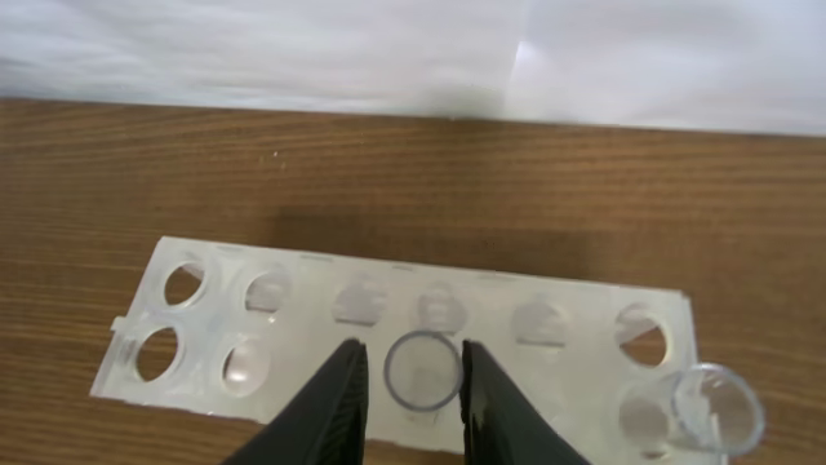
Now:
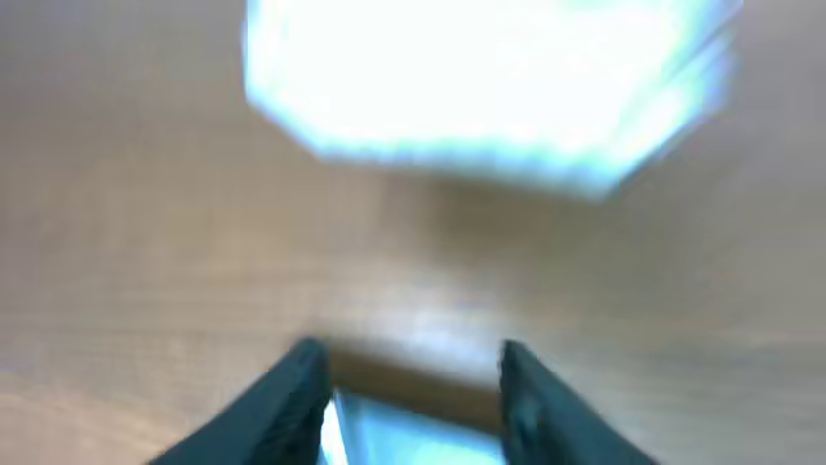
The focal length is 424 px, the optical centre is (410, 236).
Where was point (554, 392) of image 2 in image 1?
on the gripper
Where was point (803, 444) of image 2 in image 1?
out of view
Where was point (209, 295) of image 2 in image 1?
out of view
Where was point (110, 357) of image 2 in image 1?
out of view
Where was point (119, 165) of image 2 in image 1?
out of view
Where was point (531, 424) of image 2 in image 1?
on the gripper
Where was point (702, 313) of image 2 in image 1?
out of view
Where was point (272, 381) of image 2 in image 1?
on the gripper
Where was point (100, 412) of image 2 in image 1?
out of view
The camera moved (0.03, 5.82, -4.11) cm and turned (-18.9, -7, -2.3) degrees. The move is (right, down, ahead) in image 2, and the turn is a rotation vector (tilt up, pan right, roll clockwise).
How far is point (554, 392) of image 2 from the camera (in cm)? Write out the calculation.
In image 1: it moves with the camera, so can't triangulate
Estimated depth ≈ 7.9 cm
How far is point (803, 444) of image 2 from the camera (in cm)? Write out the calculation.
In image 1: out of view, so can't triangulate
Estimated depth ≈ 21.4 cm
